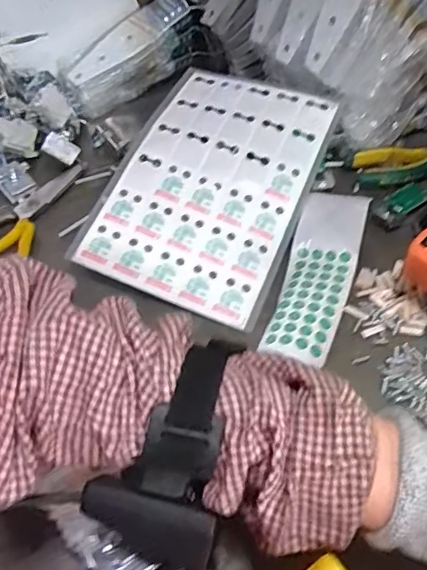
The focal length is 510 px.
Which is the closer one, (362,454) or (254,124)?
(362,454)

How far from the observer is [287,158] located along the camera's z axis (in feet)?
1.592

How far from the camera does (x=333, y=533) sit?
24.7 centimetres

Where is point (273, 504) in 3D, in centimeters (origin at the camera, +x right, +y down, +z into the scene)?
(2.8, 10.0, 24.4)

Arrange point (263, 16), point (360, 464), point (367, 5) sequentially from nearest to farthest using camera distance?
point (360, 464), point (367, 5), point (263, 16)

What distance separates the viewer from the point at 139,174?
0.489 metres

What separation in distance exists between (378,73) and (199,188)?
208 mm

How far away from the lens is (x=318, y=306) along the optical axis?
1.411ft

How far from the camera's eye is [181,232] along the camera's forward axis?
470mm

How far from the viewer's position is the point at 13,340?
23.3cm

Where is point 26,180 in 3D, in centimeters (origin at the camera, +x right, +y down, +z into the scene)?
(-19.8, -11.1, 54.3)

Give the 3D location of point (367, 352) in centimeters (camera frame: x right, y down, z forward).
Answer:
(12.5, 5.5, 41.9)

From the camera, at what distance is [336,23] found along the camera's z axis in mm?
467

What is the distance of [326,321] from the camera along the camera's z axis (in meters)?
0.420

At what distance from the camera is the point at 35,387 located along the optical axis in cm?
22.9

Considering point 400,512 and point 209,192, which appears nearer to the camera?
point 400,512

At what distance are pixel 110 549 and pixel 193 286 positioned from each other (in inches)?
8.35

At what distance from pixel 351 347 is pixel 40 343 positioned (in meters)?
0.268

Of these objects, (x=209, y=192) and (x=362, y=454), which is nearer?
(x=362, y=454)

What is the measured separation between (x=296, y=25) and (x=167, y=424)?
0.440 m

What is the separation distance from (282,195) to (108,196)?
165mm

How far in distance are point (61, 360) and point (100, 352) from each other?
0.019m

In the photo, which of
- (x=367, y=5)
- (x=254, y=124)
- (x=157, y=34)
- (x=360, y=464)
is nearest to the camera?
(x=360, y=464)
